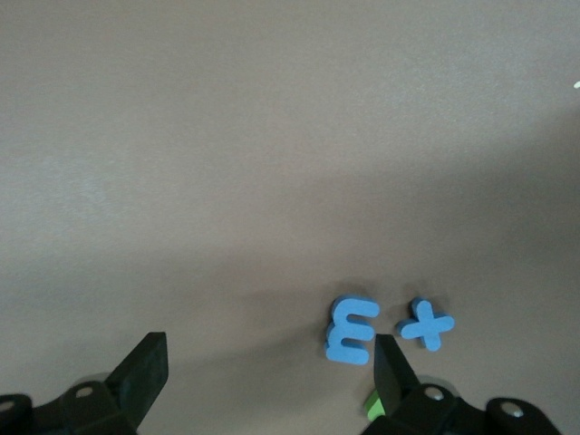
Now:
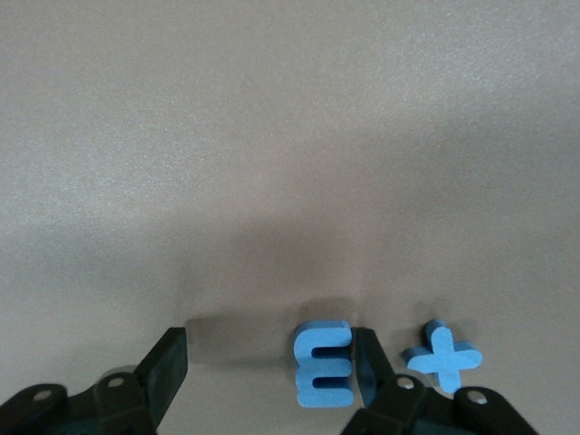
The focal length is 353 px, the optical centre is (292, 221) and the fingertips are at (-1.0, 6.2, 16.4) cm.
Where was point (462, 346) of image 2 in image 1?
[440, 314]
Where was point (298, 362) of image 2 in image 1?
[334, 323]
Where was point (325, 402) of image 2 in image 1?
[346, 358]
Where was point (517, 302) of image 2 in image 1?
[479, 281]
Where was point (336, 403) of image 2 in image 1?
[354, 361]
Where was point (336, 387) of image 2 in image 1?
[358, 348]
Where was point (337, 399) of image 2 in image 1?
[356, 357]
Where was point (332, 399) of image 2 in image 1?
[352, 356]
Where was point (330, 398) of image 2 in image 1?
[351, 355]
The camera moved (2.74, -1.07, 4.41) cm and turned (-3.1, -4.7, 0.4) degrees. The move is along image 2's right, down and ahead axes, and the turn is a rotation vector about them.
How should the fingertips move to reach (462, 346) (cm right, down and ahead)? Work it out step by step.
Match in image 1: (440, 314)
Lens distortion: small
Corrected for the turn = (440, 314) rotated by (3.1, 4.7, -0.4) degrees = (474, 296)
Parallax in y = 296 - 346 = -50 px
Pixels from centre = 296 - 221 = 75 px
Depth = (focal length * move down - pixels from centre * move ahead) / parallax = (353 * (-1.07) - 75 * 4.41) / (-50) = (-377.71 - 330.75) / (-50) = -708.46 / (-50) = 14.2 cm
Right of the camera = (x - centre x) * depth / focal length = (462 - 292) * 14.2 / 353 = 6.8 cm
Down from the camera = (y - centre y) * depth / focal length = (346 - 221) * 14.2 / 353 = 5.0 cm
From the fingertips = (right, down, depth) - fingertips = (6.8, 5.0, 14.2) - (-1.0, 6.2, 16.4) = (7.8, -1.2, -2.2) cm
Between the fingers? no
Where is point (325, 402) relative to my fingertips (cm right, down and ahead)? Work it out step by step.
Match in image 1: (346, 358)
Lens distortion: small
Corrected for the turn = (346, 358) rotated by (3.1, 4.7, -0.4) degrees = (376, 338)
Parallax in y = 338 - 402 = -64 px
Pixels from centre = 338 - 221 = 117 px
Depth = (focal length * move down - pixels from centre * move ahead) / parallax = (353 * (-1.07) - 117 * 4.41) / (-64) = (-377.71 - 515.97) / (-64) = -893.68 / (-64) = 14.0 cm
Right of the camera = (x - centre x) * depth / focal length = (325 - 292) * 14.0 / 353 = 1.3 cm
Down from the camera = (y - centre y) * depth / focal length = (402 - 221) * 14.0 / 353 = 7.2 cm
From the fingertips = (right, down, depth) - fingertips = (1.3, 7.2, 14.0) - (-1.0, 6.2, 16.4) = (2.3, 1.0, -2.4) cm
Between the fingers? maybe
